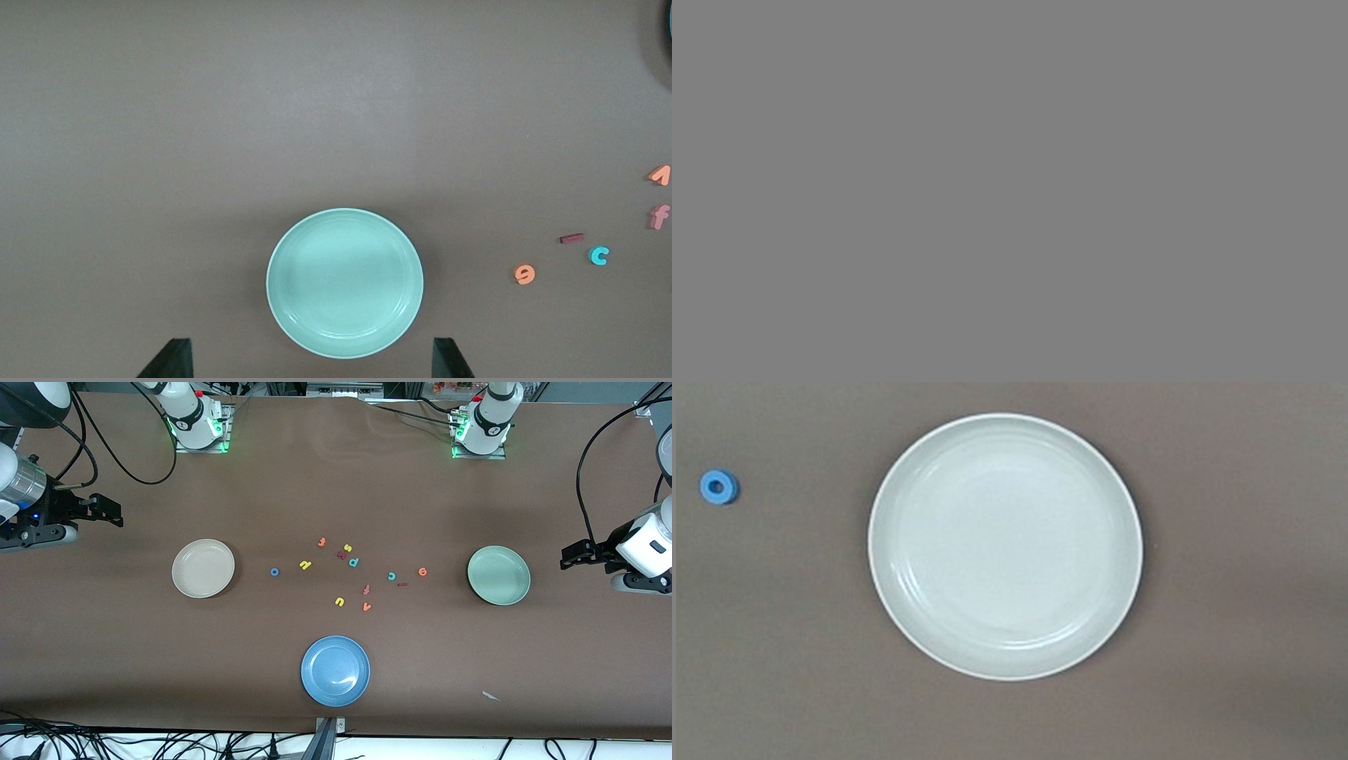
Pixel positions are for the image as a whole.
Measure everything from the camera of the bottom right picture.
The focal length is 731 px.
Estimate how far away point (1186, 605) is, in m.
0.560
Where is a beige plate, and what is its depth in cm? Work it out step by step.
Location: (1006, 546)
Edges: (867, 547), (1143, 547)
Size in the image = 1143 - 867 = 276 px
Actual size ≈ 20.2 cm
Depth = focal length · actual size / size in the image = 731 · 20.2 / 276 = 53.5 cm
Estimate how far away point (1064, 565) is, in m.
0.550
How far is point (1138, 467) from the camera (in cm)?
53.8
